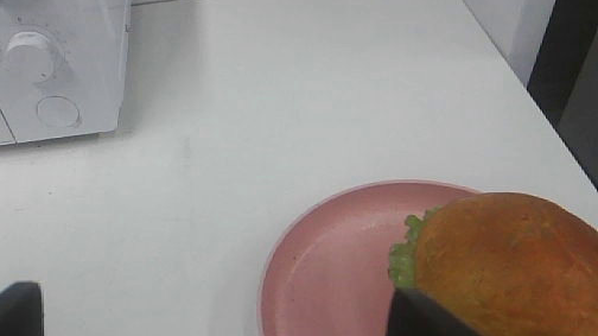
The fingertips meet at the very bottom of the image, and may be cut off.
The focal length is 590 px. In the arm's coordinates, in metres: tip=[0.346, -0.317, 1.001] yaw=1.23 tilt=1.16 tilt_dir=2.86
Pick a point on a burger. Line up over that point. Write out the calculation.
Burger: pixel (509, 272)
Where the gripper would land: below the image
Error right in the image ≈ 0.121 m
Error up in the image ≈ 0.097 m
Image right, in the arm's axes = (cos(yaw), sin(yaw)) = (cos(1.23), sin(1.23)) = (0.334, 0.942)
Image up, in the arm's axes = (-sin(yaw), cos(yaw)) = (-0.942, 0.334)
Move = error right · image right + error up · image up = 0.121 · (0.334, 0.942) + 0.097 · (-0.942, 0.334) = (-0.051, 0.146) m
Goal = tip + move = (0.346, -0.317) + (-0.051, 0.146) = (0.295, -0.171) m
Length of the move = √((-0.051)² + 0.146²) = 0.155 m
Lined up to begin with (within 0.02 m)? 0.155 ≥ 0.02, so no
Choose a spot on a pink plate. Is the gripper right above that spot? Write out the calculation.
Pink plate: pixel (325, 303)
Where the gripper would land: below the image
Error right in the image ≈ 0.049 m
Error up in the image ≈ 0.152 m
Image right, in the arm's axes = (cos(yaw), sin(yaw)) = (cos(1.23), sin(1.23)) = (0.334, 0.942)
Image up, in the arm's axes = (-sin(yaw), cos(yaw)) = (-0.942, 0.334)
Move = error right · image right + error up · image up = 0.049 · (0.334, 0.942) + 0.152 · (-0.942, 0.334) = (-0.127, 0.097) m
Goal = tip + move = (0.346, -0.317) + (-0.127, 0.097) = (0.219, -0.220) m
Length of the move = √((-0.127)² + 0.097²) = 0.160 m
Lined up (within 0.02 m)? 0.160 ≥ 0.02, so no
